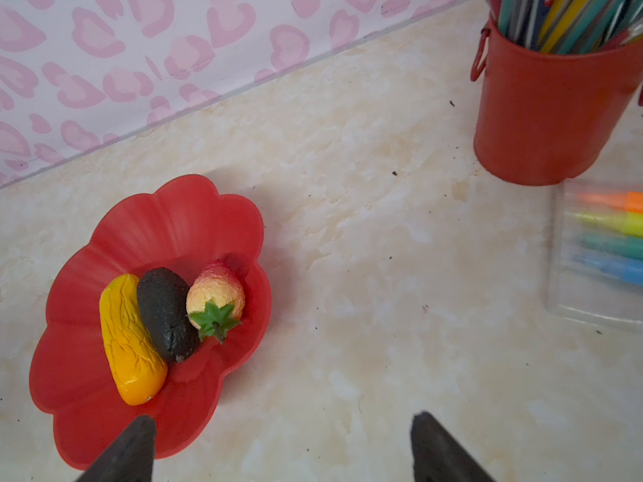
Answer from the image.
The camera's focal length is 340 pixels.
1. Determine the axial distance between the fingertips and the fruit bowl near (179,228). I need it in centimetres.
27.9 cm
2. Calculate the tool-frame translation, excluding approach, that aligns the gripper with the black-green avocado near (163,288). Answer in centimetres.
10.0 cm left; 8.5 cm down
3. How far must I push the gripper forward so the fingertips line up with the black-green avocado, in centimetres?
19.2 cm
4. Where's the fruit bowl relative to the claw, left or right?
left
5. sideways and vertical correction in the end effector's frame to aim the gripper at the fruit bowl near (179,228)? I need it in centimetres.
10.6 cm left; 7.0 cm down
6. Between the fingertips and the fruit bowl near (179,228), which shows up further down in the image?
the fingertips
